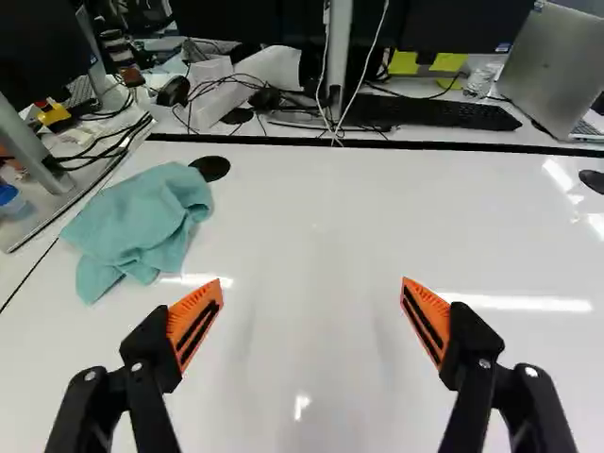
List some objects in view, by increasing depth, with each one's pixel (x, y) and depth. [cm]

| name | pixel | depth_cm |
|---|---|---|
| teal cloth | [139, 227] | 31.5 |
| black computer mouse | [213, 168] | 46.7 |
| black computer monitor | [461, 26] | 46.8 |
| black computer monitor | [292, 23] | 49.2 |
| black computer mouse | [176, 91] | 55.1 |
| yellow sticky note | [403, 62] | 56.3 |
| yellow sticky note | [444, 61] | 56.3 |
| black keyboard | [366, 109] | 57.2 |
| black keyboard | [83, 100] | 68.7 |
| yellow sticky note | [445, 83] | 71.5 |

